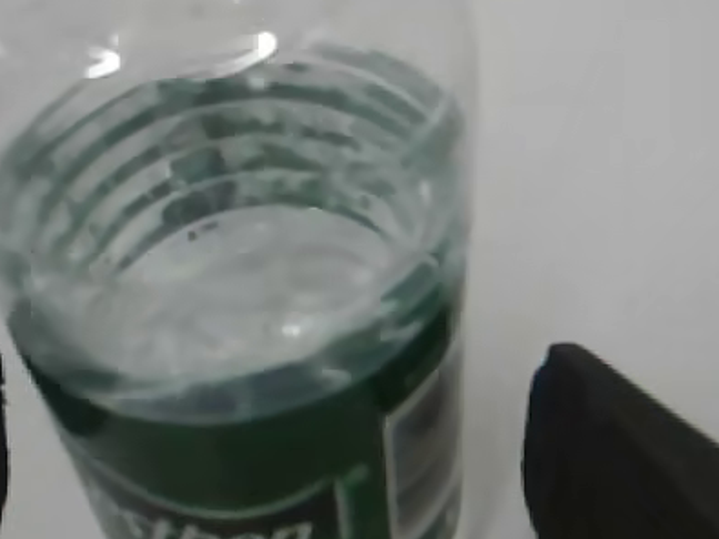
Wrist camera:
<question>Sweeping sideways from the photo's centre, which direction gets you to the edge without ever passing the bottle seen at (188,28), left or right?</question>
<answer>right</answer>
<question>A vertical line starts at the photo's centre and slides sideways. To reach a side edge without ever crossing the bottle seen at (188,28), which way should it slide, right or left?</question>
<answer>right</answer>
